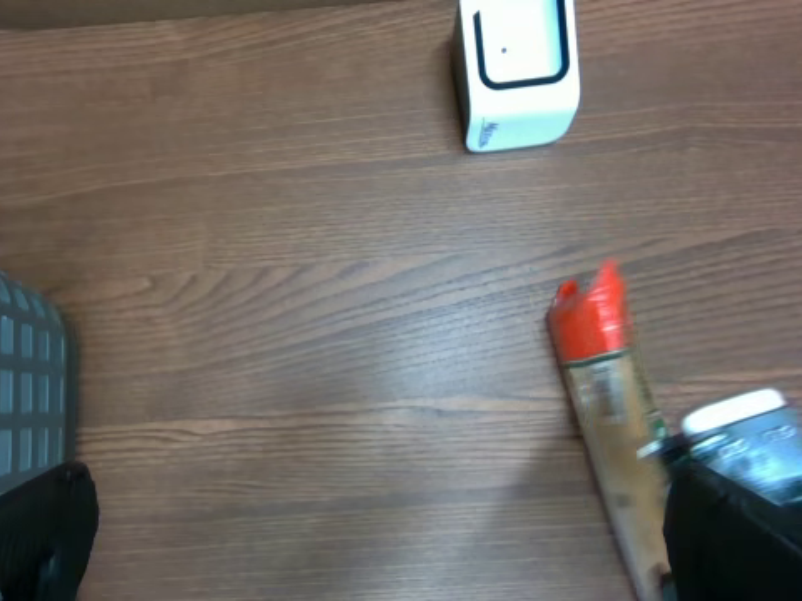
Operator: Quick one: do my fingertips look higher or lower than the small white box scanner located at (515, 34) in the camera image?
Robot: Lower
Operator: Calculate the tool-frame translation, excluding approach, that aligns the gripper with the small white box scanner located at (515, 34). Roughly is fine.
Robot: Right 11 cm / up 8 cm
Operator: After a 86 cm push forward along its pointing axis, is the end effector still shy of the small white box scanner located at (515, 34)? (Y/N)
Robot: N
